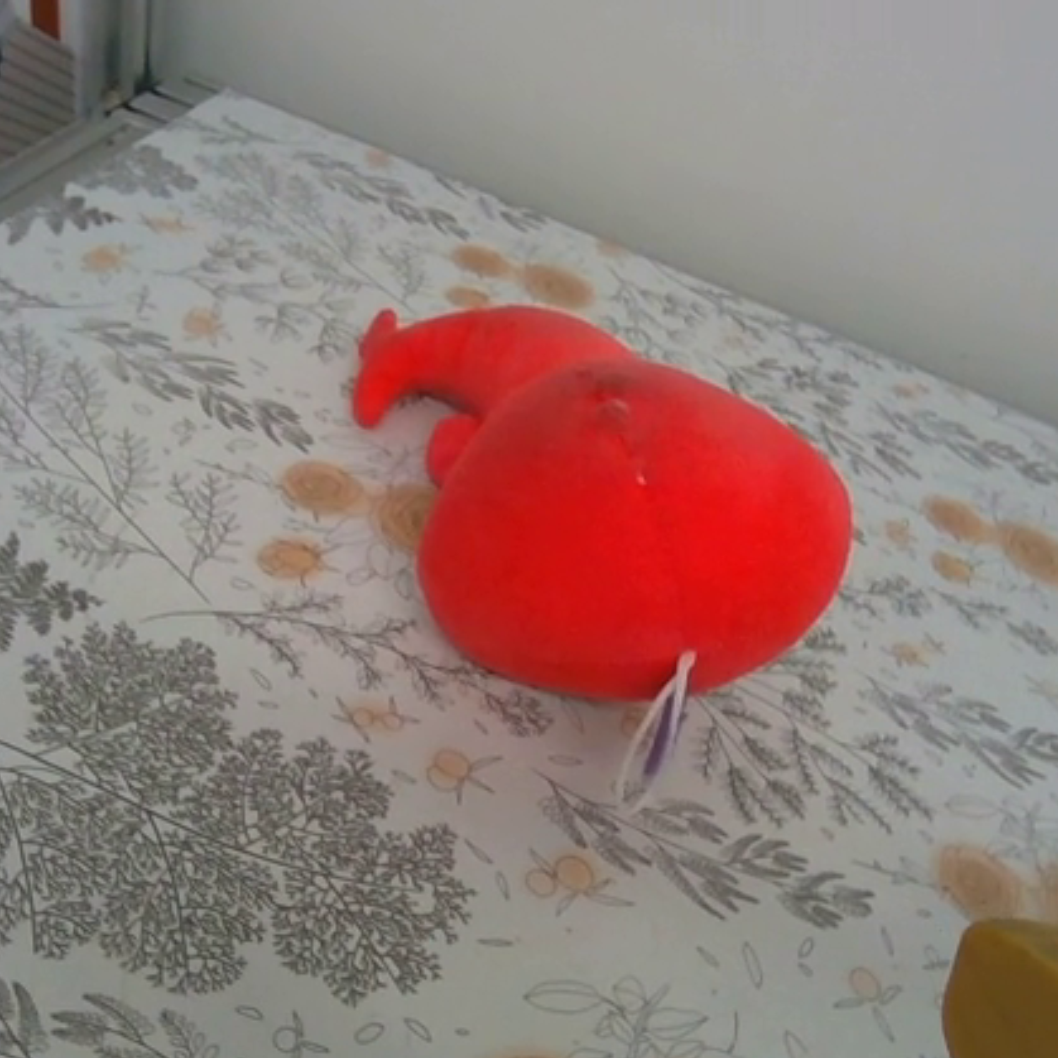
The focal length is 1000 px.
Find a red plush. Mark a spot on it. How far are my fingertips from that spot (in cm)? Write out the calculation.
Where the fingertips would meet: pixel (464, 976), depth: about 9.3 cm
Red plush: pixel (632, 518), depth: about 26.2 cm
Ahead = object depth - fingertip depth = 26.2 - 9.3 = 16.9 cm
Right of the fingertips: about 4.8 cm
Down from the fingertips: about -5.8 cm
Straight-line distance = sqrt(ahead^2 + right^2 + down^2) = sqrt(16.9^2 + 4.8^2 + (-5.8)^2) = 18.5 cm
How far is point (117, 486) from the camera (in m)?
0.34
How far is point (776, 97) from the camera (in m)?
0.54
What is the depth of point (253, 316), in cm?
42.8
